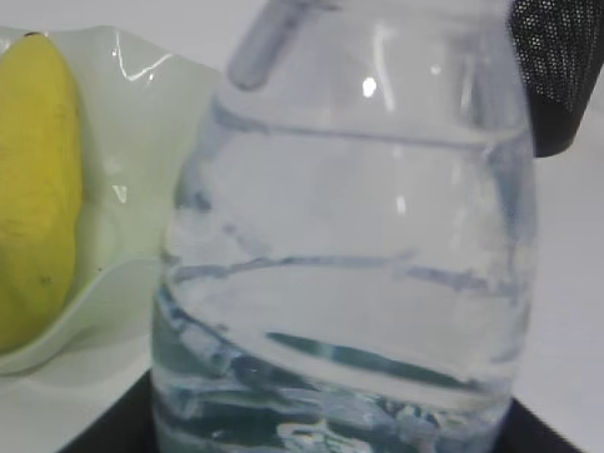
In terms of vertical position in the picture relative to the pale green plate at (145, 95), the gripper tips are further down.
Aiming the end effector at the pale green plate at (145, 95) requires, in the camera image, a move up.
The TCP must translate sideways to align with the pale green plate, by 0.080 meters to the left.
